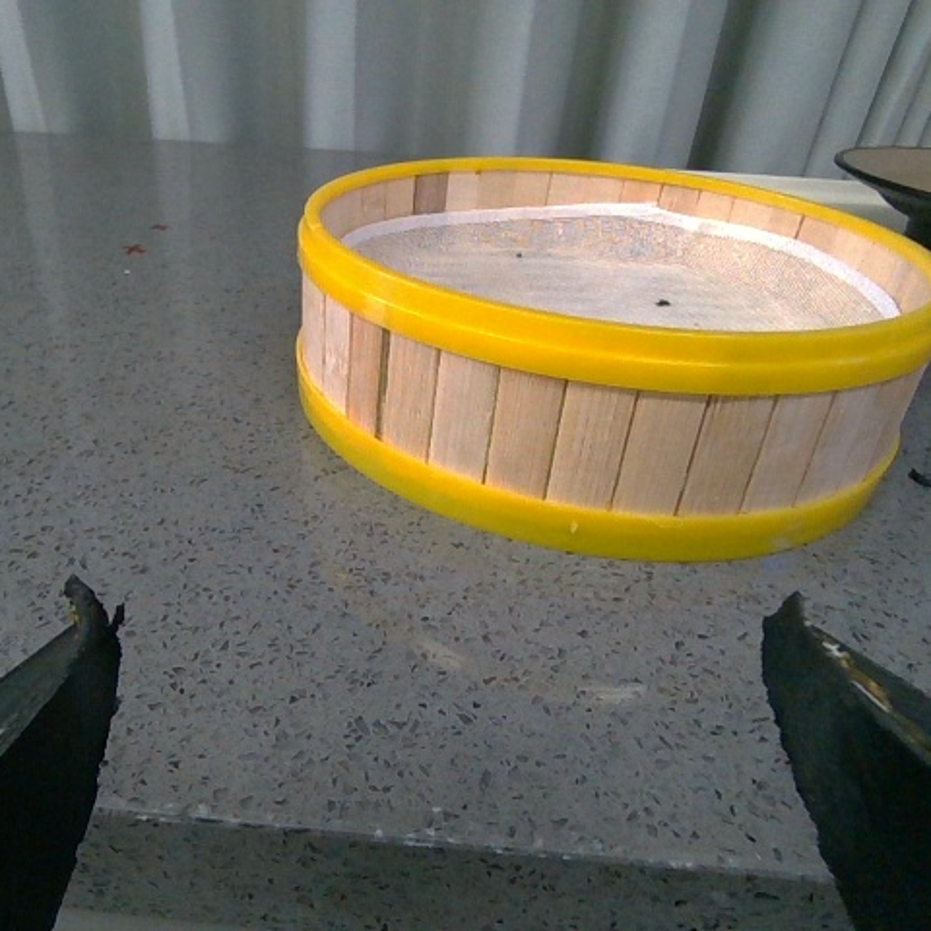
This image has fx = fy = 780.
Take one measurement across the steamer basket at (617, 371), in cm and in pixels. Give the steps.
Actual size ≈ 18.6 cm
Edge pixels: (300, 324), (913, 396)
Size in the image = √((913 − 300)² + (396 − 324)²) = 617 px
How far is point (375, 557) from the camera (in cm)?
21.6
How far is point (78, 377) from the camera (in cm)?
30.3
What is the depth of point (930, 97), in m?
0.677
